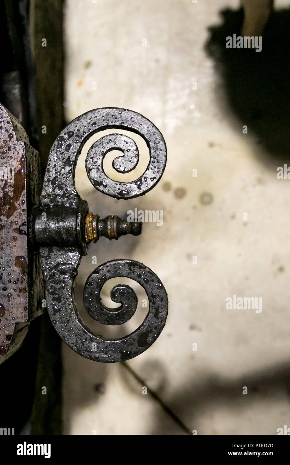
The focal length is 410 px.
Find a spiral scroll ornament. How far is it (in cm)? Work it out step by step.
Position in the image: (89, 227)
Endpoints: (96, 109), (98, 361)
Size in pixels = sqrt((98 - 96)**2 + (361 - 109)**2) = 252 px
True size ~ 16.0 cm
Depth = focal length * true size / size in pixels = 410 * 16.0 / 252 = 26.0 cm
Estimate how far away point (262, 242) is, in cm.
35.9
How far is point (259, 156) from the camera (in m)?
0.357
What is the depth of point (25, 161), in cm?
25.4
